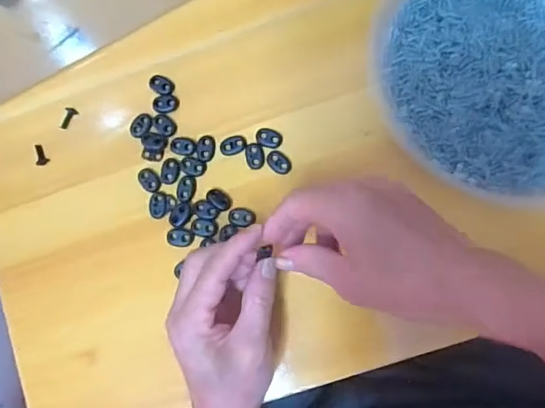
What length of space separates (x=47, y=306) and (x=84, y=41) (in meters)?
0.252

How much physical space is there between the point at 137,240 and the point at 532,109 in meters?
0.341

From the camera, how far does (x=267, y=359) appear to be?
339 millimetres

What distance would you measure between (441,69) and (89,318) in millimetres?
357

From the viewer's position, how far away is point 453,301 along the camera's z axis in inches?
11.23

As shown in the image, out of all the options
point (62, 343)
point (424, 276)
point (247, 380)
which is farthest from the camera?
point (62, 343)

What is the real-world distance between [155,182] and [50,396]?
198 mm

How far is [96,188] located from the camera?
0.445 metres

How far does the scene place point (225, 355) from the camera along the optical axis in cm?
32.5

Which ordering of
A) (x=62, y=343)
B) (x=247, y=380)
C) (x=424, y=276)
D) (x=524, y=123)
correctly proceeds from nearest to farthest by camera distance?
(x=424, y=276) → (x=247, y=380) → (x=524, y=123) → (x=62, y=343)

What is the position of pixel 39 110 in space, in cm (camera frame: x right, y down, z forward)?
(-20.0, -8.1, 42.3)

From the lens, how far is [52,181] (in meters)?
0.432

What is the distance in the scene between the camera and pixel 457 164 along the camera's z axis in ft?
1.232

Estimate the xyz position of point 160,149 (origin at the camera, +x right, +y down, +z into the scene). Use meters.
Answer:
(-0.095, -0.046, 0.417)

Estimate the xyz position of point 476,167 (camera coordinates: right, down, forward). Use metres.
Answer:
(0.156, -0.028, 0.374)

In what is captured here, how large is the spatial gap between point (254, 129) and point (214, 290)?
0.488ft

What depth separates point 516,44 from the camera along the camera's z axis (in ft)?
1.206

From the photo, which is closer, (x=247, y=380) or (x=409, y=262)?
(x=409, y=262)

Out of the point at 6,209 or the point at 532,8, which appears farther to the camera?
the point at 6,209

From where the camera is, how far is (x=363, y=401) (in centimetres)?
44.1

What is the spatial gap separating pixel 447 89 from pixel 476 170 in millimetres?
66

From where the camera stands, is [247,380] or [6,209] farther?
[6,209]

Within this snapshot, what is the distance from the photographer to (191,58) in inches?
16.72
